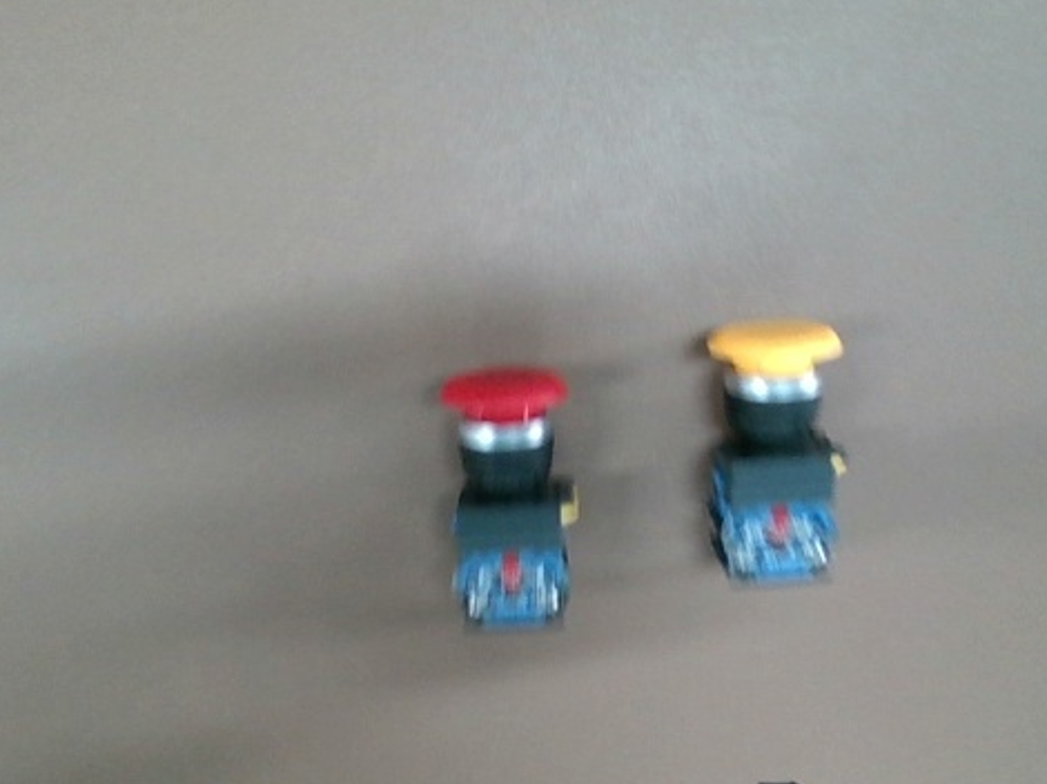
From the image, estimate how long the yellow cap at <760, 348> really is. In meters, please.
~0.037 m.
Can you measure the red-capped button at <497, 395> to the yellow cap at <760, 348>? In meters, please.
~0.078 m.
